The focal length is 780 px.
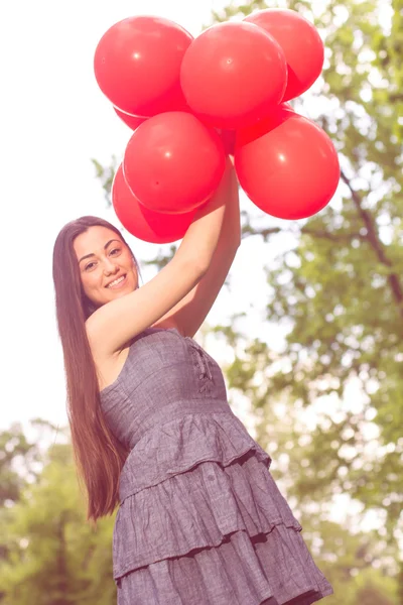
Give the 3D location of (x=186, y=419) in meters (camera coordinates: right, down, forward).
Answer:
(-0.04, 0.36, 2.38)

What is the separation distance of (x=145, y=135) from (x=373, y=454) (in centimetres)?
1075

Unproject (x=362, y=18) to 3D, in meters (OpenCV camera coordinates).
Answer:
(2.19, -3.87, 10.65)

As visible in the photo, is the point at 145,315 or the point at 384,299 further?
the point at 384,299

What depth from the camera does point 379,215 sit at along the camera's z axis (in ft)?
37.0

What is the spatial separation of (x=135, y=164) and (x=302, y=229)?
8.83 metres

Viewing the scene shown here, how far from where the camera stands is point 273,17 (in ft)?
8.73

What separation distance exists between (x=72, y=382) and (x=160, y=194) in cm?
69

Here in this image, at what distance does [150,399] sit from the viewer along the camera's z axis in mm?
2436

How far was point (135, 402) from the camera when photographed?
2.46 meters

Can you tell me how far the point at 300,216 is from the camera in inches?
101

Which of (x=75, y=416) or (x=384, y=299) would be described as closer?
(x=75, y=416)

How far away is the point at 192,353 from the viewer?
2553mm

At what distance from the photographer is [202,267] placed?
2.45 meters

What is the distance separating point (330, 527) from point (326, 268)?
1275 cm

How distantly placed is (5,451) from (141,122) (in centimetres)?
2633

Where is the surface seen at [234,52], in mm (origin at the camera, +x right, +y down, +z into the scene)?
(96, -729, 2283)

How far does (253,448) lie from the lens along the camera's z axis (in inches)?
94.1

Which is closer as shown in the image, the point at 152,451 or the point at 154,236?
the point at 152,451

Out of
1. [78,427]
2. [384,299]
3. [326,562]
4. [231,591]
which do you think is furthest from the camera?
[326,562]

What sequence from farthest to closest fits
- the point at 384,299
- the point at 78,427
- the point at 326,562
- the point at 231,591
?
the point at 326,562 → the point at 384,299 → the point at 78,427 → the point at 231,591

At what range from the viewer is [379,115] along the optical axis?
10.5 meters

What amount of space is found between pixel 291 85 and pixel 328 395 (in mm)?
9964
